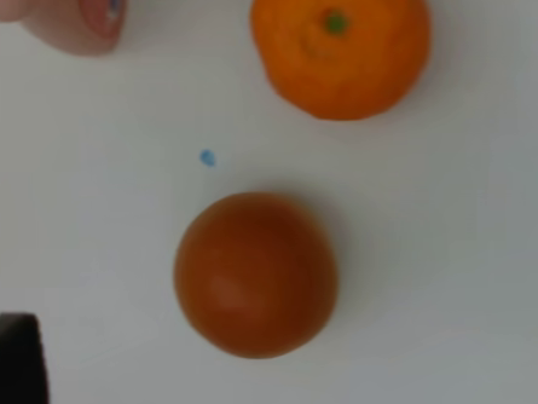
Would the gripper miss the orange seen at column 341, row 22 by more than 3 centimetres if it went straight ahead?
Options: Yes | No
No
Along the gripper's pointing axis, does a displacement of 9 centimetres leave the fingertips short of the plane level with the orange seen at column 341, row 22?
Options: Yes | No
Yes
